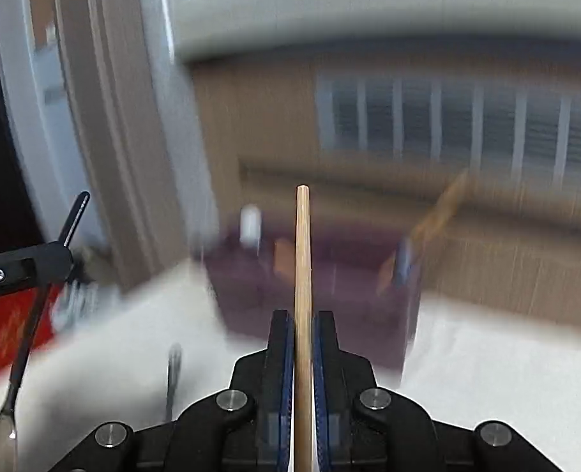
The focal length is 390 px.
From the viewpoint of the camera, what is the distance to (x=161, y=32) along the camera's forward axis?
0.432 meters

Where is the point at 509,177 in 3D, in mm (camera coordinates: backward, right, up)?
(-294, 185, 48)

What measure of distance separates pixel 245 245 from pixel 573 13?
339 millimetres

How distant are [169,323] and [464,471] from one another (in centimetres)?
39.3

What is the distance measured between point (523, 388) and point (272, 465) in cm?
29.4

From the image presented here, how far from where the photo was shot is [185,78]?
0.481m

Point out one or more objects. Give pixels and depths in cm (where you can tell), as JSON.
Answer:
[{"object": "spoon", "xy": [14, 400]}, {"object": "white table", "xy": [528, 393], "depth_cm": 26.5}, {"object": "thin wooden chopstick", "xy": [302, 246]}, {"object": "brown cabinet", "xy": [560, 246], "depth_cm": 28.9}, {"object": "dark purple utensil holder", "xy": [354, 304], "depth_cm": 28.6}]

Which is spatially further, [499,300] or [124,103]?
[124,103]

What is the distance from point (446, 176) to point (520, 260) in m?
0.107

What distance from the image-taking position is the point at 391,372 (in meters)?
0.313

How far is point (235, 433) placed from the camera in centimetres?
7.6

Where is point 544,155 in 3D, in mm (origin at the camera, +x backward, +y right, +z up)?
(-266, 205, 63)

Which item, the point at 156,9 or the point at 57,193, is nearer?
the point at 156,9

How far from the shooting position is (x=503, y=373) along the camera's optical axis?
291 millimetres

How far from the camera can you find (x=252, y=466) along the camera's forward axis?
0.225ft

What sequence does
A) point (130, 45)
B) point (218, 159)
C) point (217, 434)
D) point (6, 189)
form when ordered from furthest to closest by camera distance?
point (6, 189), point (218, 159), point (130, 45), point (217, 434)

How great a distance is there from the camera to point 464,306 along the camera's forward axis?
377mm

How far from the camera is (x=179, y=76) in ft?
1.552
